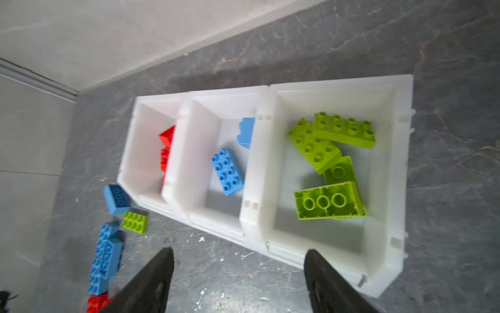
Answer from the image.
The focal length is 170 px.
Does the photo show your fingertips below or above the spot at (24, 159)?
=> The fingertips appear below the spot at (24, 159) in the photo.
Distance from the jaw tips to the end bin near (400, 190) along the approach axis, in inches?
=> 1.7 in ahead.
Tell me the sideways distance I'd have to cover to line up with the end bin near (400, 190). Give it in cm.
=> 12.2 cm right to line up with the end bin near (400, 190).
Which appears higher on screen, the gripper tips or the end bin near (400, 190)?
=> In the image, the end bin near (400, 190) appears higher than the gripper tips.
